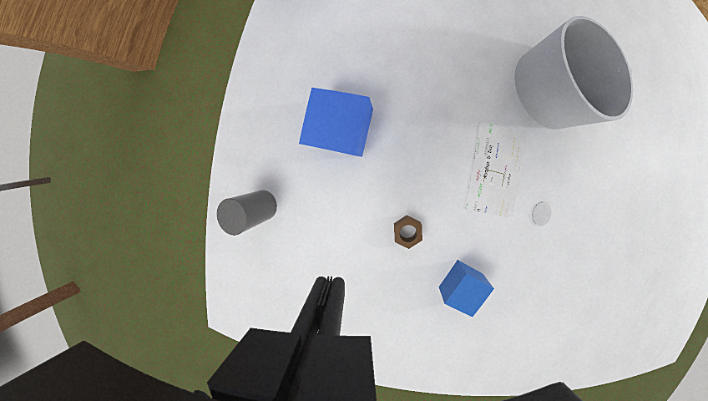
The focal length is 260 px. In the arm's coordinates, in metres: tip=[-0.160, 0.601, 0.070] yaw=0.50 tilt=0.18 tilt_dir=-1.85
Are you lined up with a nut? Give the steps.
Nut: at (410, 240)
Spot straight below the gripper: (356, 233)
Offset right in the picture ≈ 0.051 m
Offset up in the picture ≈ -0.002 m
Picture right, in the arm's axes = (cos(yaw), sin(yaw)) = (cos(0.50), sin(0.50)) = (0.878, 0.479)
Picture up, in the arm's axes = (-sin(yaw), cos(yaw)) = (-0.479, 0.878)
Move = offset right * picture right + offset up * picture up = 0.051 * (0.878, 0.479) + (-0.002) * (-0.479, 0.878) = (0.046, 0.023) m
Target = tip + move = (-0.160, 0.601) + (0.046, 0.023) = (-0.114, 0.624) m
Distance to move = sqrt(0.046^2 + 0.023^2) = 0.051 m
Lined up (within 0.02 m)? 0.051 >= 0.02, so no
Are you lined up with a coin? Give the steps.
Coin: at (541, 214)
Spot straight below the gripper: (356, 233)
Offset right in the picture ≈ 0.193 m
Offset up in the picture ≈ 0.024 m
Picture right, in the arm's axes = (cos(yaw), sin(yaw)) = (cos(0.50), sin(0.50)) = (0.878, 0.479)
Picture up, in the arm's axes = (-sin(yaw), cos(yaw)) = (-0.479, 0.878)
Move = offset right * picture right + offset up * picture up = 0.193 * (0.878, 0.479) + 0.024 * (-0.479, 0.878) = (0.158, 0.114) m
Target = tip + move = (-0.160, 0.601) + (0.158, 0.114) = (-0.002, 0.715) m
Distance to move = sqrt(0.158^2 + 0.114^2) = 0.195 m
Lined up (within 0.02 m)? 0.195 >= 0.02, so no
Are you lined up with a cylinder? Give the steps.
Cylinder: at (245, 211)
Spot straight below the gripper: (356, 233)
Offset right in the picture ≈ -0.083 m
Offset up in the picture ≈ 0.031 m
Picture right, in the arm's axes = (cos(yaw), sin(yaw)) = (cos(0.50), sin(0.50)) = (0.878, 0.479)
Picture up, in the arm's axes = (-sin(yaw), cos(yaw)) = (-0.479, 0.878)
Move = offset right * picture right + offset up * picture up = -0.083 * (0.878, 0.479) + 0.031 * (-0.479, 0.878) = (-0.088, -0.013) m
Target = tip + move = (-0.160, 0.601) + (-0.088, -0.013) = (-0.248, 0.588) m
Distance to move = sqrt((-0.088)^2 + (-0.013)^2) = 0.089 m
Lined up (within 0.02 m)? 0.089 >= 0.02, so no
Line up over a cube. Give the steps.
Cube: at (336, 121)
Spot straight below the gripper: (356, 233)
Offset right in the picture ≈ -0.010 m
Offset up in the picture ≈ 0.101 m
Picture right, in the arm's axes = (cos(yaw), sin(yaw)) = (cos(0.50), sin(0.50)) = (0.878, 0.479)
Picture up, in the arm's axes = (-sin(yaw), cos(yaw)) = (-0.479, 0.878)
Move = offset right * picture right + offset up * picture up = -0.010 * (0.878, 0.479) + 0.101 * (-0.479, 0.878) = (-0.057, 0.084) m
Target = tip + move = (-0.160, 0.601) + (-0.057, 0.084) = (-0.217, 0.685) m
Distance to move = sqrt((-0.057)^2 + 0.084^2) = 0.102 m
Lined up to begin with (within 0.02 m)? 0.102 >= 0.02, so no
